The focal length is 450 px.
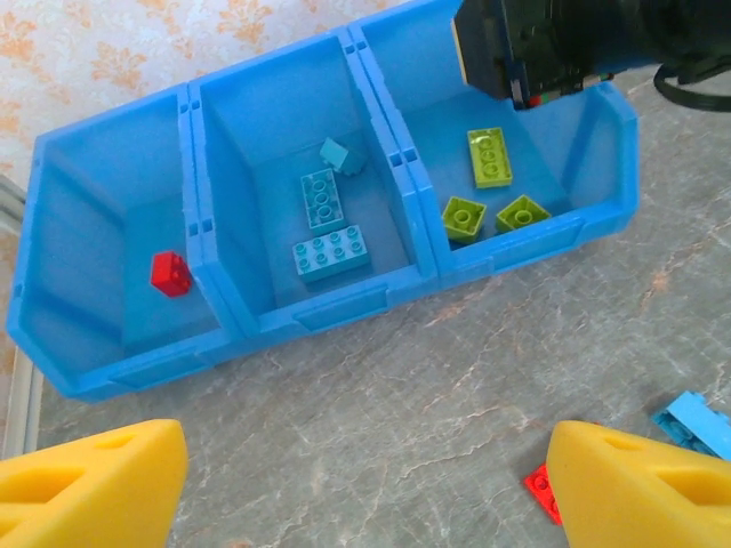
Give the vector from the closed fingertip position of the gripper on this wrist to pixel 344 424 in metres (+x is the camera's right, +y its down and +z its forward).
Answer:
(-0.013, 0.081, 0.255)

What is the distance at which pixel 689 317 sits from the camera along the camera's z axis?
1.096ft

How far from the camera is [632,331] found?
1.108 ft

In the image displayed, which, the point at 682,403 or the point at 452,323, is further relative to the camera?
the point at 452,323

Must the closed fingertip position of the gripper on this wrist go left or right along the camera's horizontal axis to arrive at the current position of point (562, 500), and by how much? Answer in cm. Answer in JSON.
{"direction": "right", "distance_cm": 3.9}

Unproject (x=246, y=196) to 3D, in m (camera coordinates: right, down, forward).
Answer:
(-0.108, -0.074, 0.427)

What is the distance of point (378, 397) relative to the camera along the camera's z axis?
353 mm

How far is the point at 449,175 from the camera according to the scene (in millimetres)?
434

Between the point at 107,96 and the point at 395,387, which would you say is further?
the point at 107,96

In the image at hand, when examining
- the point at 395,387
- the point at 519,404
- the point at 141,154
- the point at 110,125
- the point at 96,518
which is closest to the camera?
the point at 96,518

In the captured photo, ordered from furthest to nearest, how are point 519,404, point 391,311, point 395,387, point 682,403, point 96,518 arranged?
point 391,311 > point 395,387 > point 519,404 > point 682,403 > point 96,518

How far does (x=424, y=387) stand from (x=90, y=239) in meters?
0.34

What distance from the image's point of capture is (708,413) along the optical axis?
27.6cm

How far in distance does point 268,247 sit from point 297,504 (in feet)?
0.75

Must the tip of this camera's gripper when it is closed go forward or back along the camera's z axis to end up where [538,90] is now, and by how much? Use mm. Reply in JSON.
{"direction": "forward", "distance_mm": 110}

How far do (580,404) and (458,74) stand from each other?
0.33 meters

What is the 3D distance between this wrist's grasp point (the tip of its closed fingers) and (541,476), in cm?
24.8

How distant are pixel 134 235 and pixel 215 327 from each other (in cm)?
15.8

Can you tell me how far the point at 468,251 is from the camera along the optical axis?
1.095 feet

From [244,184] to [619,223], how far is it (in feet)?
1.07

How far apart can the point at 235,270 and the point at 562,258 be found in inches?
10.46

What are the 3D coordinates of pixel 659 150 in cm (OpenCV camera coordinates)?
(27.3, -11.4, 40.5)

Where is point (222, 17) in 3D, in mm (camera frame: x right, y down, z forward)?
(-141, -263, 456)

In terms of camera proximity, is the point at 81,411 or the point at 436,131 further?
the point at 436,131

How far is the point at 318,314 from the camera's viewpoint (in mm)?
342

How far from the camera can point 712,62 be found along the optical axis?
16.2cm

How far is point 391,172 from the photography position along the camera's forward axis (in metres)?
0.32
